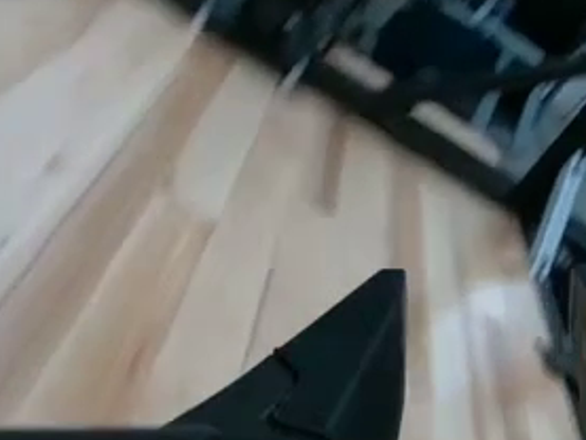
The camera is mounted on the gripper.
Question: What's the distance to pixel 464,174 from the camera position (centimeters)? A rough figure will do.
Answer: Around 78 cm.

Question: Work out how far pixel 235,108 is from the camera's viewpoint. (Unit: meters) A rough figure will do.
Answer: Close to 0.62 m.

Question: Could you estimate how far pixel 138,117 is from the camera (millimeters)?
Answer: Roughly 531 mm from the viewpoint.

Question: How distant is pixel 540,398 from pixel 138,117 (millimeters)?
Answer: Roughly 376 mm in a straight line.

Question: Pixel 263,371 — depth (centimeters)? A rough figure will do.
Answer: The depth is 7 cm.

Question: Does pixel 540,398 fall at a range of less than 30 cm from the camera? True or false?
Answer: false

